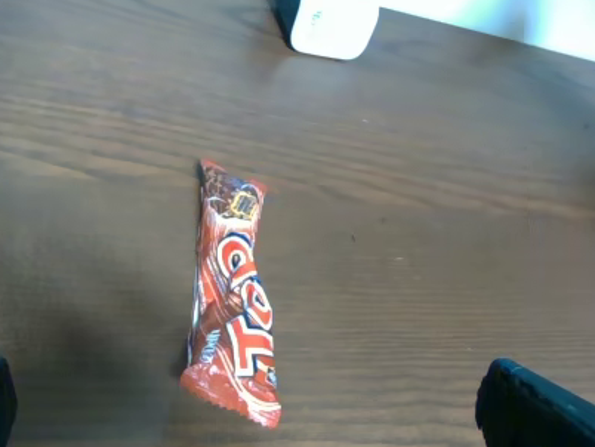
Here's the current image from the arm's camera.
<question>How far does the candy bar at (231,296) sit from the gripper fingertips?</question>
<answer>Looks like 16.6 centimeters.</answer>
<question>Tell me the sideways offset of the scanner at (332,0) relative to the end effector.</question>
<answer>Roughly 8.4 centimeters to the right for the scanner at (332,0).</answer>
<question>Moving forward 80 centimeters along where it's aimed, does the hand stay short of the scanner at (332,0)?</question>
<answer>No</answer>
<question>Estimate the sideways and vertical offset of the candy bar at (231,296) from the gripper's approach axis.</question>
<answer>Aligning the claw with the candy bar at (231,296) in gripper coordinates takes 0.6 centimeters to the left and 8.2 centimeters down.</answer>
